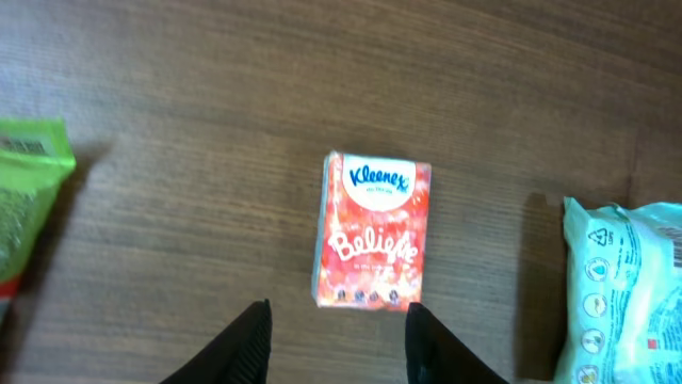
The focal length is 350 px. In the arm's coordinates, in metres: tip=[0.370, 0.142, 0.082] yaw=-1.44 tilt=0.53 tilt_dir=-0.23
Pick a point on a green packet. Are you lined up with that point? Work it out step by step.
Green packet: at (36, 155)
Spot straight below the gripper: (302, 266)
Gap right in the picture ≈ -0.122 m
Gap up in the picture ≈ 0.052 m
Picture right, in the arm's axes = (cos(yaw), sin(yaw)) = (cos(-1.44), sin(-1.44)) = (0.130, -0.991)
Picture up, in the arm's axes = (-sin(yaw), cos(yaw)) = (0.991, 0.130)
Move = gap right × picture right + gap up × picture up = -0.122 × (0.130, -0.991) + 0.052 × (0.991, 0.130) = (0.036, 0.128) m
Target = tip + move = (0.370, 0.142) + (0.036, 0.128) = (0.406, 0.270) m
Distance to move = √(0.036² + 0.128²) = 0.133 m
Lined up (within 0.02 m)? 0.133 ≥ 0.02, so no
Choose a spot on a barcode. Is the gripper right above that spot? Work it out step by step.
Barcode: at (674, 233)
Spot straight below the gripper: (302, 266)
Gap right in the picture ≈ 0.208 m
Gap up in the picture ≈ 0.018 m
Picture right, in the arm's axes = (cos(yaw), sin(yaw)) = (cos(-1.44), sin(-1.44)) = (0.130, -0.991)
Picture up, in the arm's axes = (-sin(yaw), cos(yaw)) = (0.991, 0.130)
Move = gap right × picture right + gap up × picture up = 0.208 × (0.130, -0.991) + 0.018 × (0.991, 0.130) = (0.045, -0.204) m
Target = tip + move = (0.370, 0.142) + (0.045, -0.204) = (0.415, -0.062) m
Distance to move = √(0.045² + (-0.204)²) = 0.209 m
Lined up (within 0.02 m)? 0.209 ≥ 0.02, so no
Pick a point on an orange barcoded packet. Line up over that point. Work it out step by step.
Orange barcoded packet: at (368, 271)
Spot straight below the gripper: (302, 266)
Gap right in the picture ≈ 0.026 m
Gap up in the picture ≈ 0.002 m
Picture right, in the arm's axes = (cos(yaw), sin(yaw)) = (cos(-1.44), sin(-1.44)) = (0.130, -0.991)
Picture up, in the arm's axes = (-sin(yaw), cos(yaw)) = (0.991, 0.130)
Move = gap right × picture right + gap up × picture up = 0.026 × (0.130, -0.991) + 0.002 × (0.991, 0.130) = (0.005, -0.026) m
Target = tip + move = (0.370, 0.142) + (0.005, -0.026) = (0.375, 0.116) m
Distance to move = √(0.005² + (-0.026)²) = 0.026 m
Lined up to begin with (within 0.02 m)? 0.026 ≥ 0.02, so no
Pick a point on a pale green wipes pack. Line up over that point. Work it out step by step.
Pale green wipes pack: at (623, 340)
Spot straight below the gripper: (302, 266)
Gap right in the picture ≈ 0.170 m
Gap up in the picture ≈ -0.040 m
Picture right, in the arm's axes = (cos(yaw), sin(yaw)) = (cos(-1.44), sin(-1.44)) = (0.130, -0.991)
Picture up, in the arm's axes = (-sin(yaw), cos(yaw)) = (0.991, 0.130)
Move = gap right × picture right + gap up × picture up = 0.170 × (0.130, -0.991) + (-0.040) × (0.991, 0.130) = (-0.018, -0.174) m
Target = tip + move = (0.370, 0.142) + (-0.018, -0.174) = (0.352, -0.032) m
Distance to move = √((-0.018)² + (-0.174)²) = 0.175 m
Lined up to begin with (within 0.02 m)? 0.175 ≥ 0.02, so no
